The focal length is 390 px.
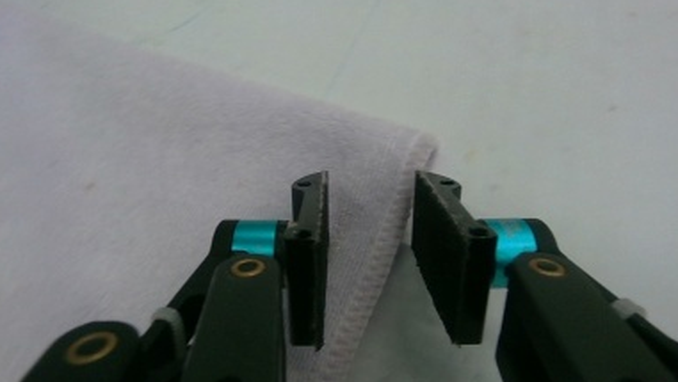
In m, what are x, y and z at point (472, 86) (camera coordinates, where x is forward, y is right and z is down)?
(0.142, 0.049, -0.038)

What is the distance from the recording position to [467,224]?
0.247 ft

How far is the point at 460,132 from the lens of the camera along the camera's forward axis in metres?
0.131

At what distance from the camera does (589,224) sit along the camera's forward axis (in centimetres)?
11.4

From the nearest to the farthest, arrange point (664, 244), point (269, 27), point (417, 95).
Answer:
point (664, 244)
point (417, 95)
point (269, 27)

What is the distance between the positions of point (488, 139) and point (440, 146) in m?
0.021

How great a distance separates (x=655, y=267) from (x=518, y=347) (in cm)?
7.0

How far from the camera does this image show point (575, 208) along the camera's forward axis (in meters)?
0.116

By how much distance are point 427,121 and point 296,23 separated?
73 millimetres

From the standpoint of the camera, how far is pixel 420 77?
144mm

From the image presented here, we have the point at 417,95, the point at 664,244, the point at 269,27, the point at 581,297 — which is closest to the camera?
the point at 581,297

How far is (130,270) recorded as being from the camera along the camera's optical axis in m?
0.122

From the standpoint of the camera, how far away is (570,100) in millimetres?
137

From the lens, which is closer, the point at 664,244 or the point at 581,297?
the point at 581,297

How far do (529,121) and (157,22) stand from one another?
15.5cm

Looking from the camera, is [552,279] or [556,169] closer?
[552,279]

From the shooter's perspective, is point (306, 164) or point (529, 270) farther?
point (306, 164)

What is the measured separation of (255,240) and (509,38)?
0.440ft

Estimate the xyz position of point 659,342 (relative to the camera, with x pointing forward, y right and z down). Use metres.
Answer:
(0.058, 0.048, 0.023)

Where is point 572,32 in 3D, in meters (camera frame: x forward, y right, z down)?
(0.155, 0.093, -0.063)

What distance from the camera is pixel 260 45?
0.156m

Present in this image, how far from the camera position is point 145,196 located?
0.137m

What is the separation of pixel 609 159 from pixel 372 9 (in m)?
0.107
